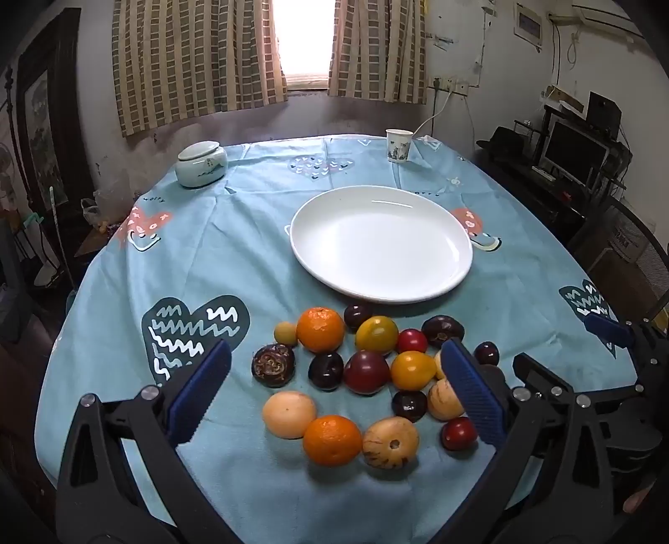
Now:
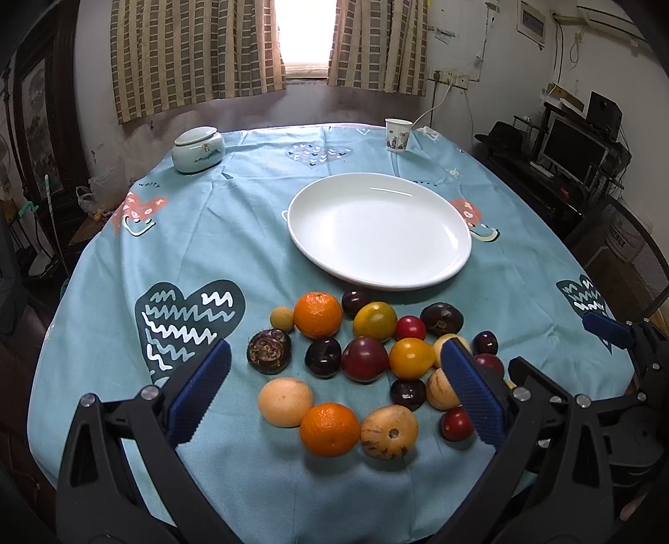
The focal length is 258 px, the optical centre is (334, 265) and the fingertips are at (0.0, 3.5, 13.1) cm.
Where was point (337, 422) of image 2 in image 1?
[338, 433]
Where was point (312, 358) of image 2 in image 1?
[315, 372]
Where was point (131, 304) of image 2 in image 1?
[137, 318]
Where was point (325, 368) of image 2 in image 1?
[327, 382]
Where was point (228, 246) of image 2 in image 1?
[231, 261]
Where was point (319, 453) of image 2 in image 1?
[321, 464]
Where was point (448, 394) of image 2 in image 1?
[448, 406]
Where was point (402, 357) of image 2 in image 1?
[403, 370]
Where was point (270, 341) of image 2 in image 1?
[274, 356]
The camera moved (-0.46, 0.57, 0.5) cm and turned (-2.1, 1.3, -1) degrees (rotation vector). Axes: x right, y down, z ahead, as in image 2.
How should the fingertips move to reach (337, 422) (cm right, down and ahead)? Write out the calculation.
In image 1: (338, 433)
Lens distortion: too large to triangulate
Estimated depth ≈ 15.8 cm
Right of the camera ≈ 0.2 cm
Down from the camera ≈ 11.1 cm
Offset = (right, down, depth) - fingertips = (0.2, 11.1, 15.8) - (0.0, 3.5, 13.1) = (0.2, 7.6, 2.7) cm
Would closing now pinch that exact spot? no
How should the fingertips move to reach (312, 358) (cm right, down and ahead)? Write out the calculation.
In image 1: (315, 372)
Lens distortion: small
Corrected for the turn = (315, 372) rotated by (2.1, -1.3, 1) degrees = (308, 361)
Disparity in x = 308 - 312 = -4 px, too small to triangulate
Estimated depth ≈ 20.9 cm
Right of the camera ≈ -1.8 cm
Down from the camera ≈ 7.9 cm
Offset = (right, down, depth) - fingertips = (-1.8, 7.9, 20.9) - (0.0, 3.5, 13.1) = (-1.8, 4.4, 7.8) cm
Would closing now pinch that exact spot? no
